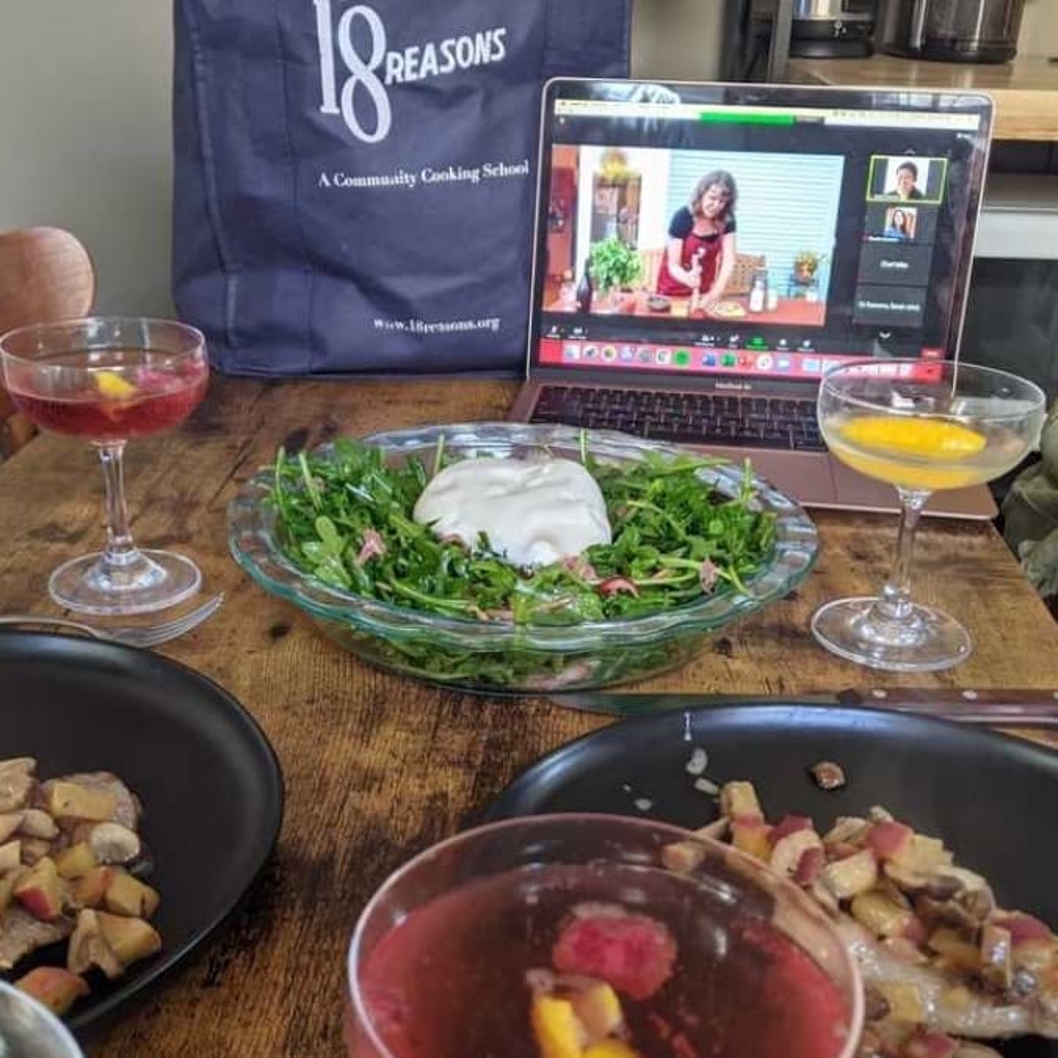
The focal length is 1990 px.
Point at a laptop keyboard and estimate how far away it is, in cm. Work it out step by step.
Position in the image: (685, 417)
Edge pixels: (538, 402), (817, 427)
Apparent size = √((817 - 538)² + (427 - 402)²) = 280 px
Physical size ≈ 17.3 cm
Distance from the camera = focal length × physical size / apparent size = 1990 × 17.3 / 280 = 123.0 cm
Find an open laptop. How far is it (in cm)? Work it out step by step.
Position in the image: (784, 239)
Edge pixels: (535, 300), (977, 215)
Apparent size = √((977 - 535)² + (300 - 215)²) = 450 px
Physical size ≈ 28.7 cm
Distance from the camera = focal length × physical size / apparent size = 1990 × 28.7 / 450 = 126.9 cm
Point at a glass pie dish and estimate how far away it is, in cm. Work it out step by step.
Position in the image: (511, 640)
Edge pixels: (253, 579), (798, 583)
Apparent size = √((798 - 253)² + (583 - 579)²) = 545 px
Physical size ≈ 24.3 cm
Distance from the camera = focal length × physical size / apparent size = 1990 × 24.3 / 545 = 88.7 cm
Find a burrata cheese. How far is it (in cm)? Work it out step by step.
Position in the image: (518, 508)
Edge pixels: (419, 497), (608, 519)
Apparent size = √((608 - 419)² + (519 - 497)²) = 190 px
Physical size ≈ 9.0 cm
Distance from the camera = focal length × physical size / apparent size = 1990 × 9.0 / 190 = 94.3 cm
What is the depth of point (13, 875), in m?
0.753
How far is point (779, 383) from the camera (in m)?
1.281
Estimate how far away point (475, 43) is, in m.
1.263
